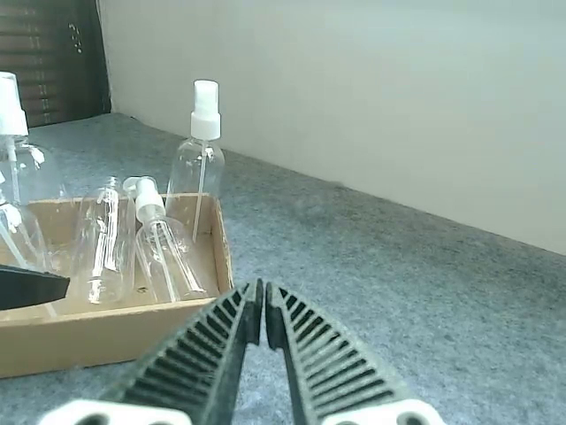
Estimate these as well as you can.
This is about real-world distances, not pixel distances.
The segment joining the point at (x=110, y=129) and the point at (x=497, y=208) has a length of 55.8 centimetres.
The depth of the point at (x=104, y=109) is 69.9 centimetres.
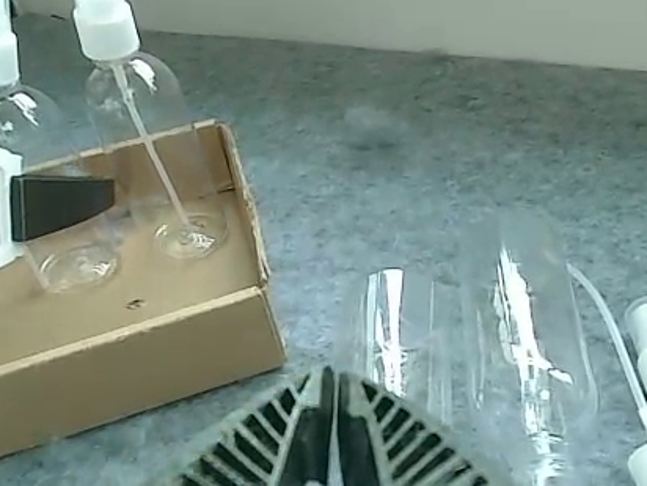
The segment joining the point at (x=559, y=209) and the point at (x=272, y=121) has a length of 20.0 centimetres.
The depth of the point at (x=350, y=41) is 52.5 centimetres.
